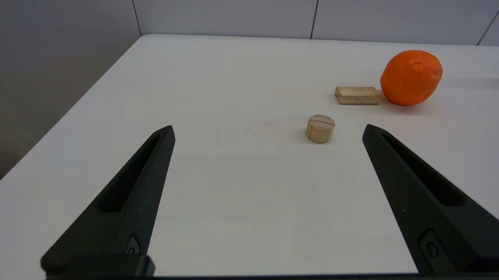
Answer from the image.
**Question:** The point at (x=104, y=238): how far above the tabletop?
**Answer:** about 13.6 centimetres

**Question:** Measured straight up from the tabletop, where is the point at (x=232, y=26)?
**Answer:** about 2.2 centimetres

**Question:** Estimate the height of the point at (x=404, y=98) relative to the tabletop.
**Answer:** about 2.0 centimetres

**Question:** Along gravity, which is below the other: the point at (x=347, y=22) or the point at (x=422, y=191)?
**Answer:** the point at (x=347, y=22)

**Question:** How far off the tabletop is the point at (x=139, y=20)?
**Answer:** about 2.9 centimetres

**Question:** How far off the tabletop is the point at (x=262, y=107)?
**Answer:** about 0.0 centimetres

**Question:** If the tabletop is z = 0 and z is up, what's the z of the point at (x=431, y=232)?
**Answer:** about 12.9 centimetres

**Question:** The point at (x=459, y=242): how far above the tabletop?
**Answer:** about 13.7 centimetres

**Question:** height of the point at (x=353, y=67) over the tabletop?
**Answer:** about 0.0 centimetres

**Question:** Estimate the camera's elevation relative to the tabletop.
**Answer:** about 19.7 centimetres

